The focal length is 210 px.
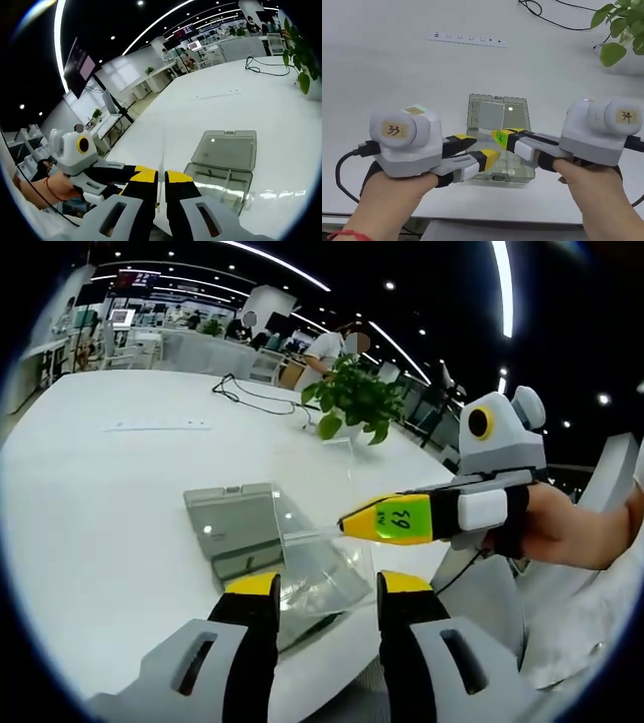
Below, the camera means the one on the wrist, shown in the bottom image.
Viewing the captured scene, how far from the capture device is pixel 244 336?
289.0 centimetres

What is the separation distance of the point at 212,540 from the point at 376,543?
0.297m

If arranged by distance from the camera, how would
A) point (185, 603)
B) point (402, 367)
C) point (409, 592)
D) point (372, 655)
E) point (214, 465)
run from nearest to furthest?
point (409, 592) → point (185, 603) → point (372, 655) → point (214, 465) → point (402, 367)

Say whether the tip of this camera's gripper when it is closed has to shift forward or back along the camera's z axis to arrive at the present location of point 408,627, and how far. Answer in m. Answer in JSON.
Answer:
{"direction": "back", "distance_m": 0.061}

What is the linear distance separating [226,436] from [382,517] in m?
0.470

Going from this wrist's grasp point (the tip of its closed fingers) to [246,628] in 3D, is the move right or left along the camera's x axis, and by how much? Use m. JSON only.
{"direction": "left", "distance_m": 0.032}

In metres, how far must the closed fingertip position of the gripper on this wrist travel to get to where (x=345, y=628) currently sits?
0.169

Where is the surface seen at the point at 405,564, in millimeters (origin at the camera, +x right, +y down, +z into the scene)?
(157, 167, 378)

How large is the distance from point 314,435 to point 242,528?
0.526 meters

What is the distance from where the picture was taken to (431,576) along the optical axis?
37.6 centimetres

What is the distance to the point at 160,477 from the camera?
0.271m

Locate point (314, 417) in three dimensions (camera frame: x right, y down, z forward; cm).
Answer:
(-5.5, -28.5, 91.5)

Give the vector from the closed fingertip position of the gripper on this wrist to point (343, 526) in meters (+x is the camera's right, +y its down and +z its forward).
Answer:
(0.006, -0.033, -0.001)

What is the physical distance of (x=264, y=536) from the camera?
10.30 inches

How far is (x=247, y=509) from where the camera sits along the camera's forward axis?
0.291 meters

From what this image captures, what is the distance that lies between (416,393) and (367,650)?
5193 millimetres

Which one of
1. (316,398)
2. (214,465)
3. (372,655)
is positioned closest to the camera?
(372,655)

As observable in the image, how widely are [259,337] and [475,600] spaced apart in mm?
4169

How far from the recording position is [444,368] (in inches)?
63.94

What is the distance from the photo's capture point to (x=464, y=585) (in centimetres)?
28.3

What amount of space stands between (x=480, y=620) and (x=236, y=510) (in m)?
0.380

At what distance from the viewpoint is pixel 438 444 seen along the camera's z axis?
16.428 feet

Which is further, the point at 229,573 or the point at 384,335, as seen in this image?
the point at 384,335

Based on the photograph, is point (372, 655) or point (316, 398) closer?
point (372, 655)

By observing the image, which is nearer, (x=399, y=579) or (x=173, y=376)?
(x=399, y=579)

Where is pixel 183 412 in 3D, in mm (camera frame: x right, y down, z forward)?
(-394, -190, 464)

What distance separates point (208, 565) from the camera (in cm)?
21.2
